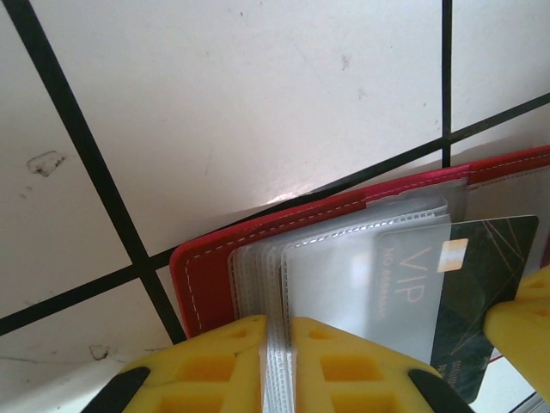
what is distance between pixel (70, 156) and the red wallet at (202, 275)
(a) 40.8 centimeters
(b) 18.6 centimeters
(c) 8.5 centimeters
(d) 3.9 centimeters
d

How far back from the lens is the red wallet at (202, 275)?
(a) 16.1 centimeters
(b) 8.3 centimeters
b

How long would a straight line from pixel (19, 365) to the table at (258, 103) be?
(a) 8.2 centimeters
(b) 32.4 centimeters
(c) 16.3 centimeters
a

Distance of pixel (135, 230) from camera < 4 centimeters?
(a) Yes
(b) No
b

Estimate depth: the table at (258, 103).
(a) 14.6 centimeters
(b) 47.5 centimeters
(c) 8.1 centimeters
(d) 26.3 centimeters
c

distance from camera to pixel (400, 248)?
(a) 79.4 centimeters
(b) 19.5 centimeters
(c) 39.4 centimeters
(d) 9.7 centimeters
d

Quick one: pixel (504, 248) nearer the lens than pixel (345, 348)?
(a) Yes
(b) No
b

